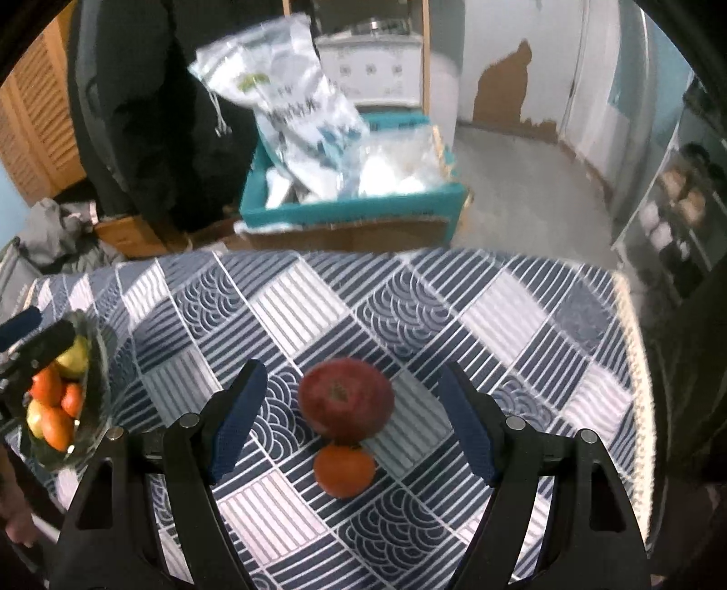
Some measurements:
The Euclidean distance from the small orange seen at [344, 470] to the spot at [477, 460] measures 13.2cm.
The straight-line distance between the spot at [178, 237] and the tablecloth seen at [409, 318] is 86.5cm.
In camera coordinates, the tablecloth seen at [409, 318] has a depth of 26.2cm.
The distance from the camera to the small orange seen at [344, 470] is 17.0cm.
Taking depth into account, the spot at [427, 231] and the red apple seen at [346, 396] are 33.4cm apart.
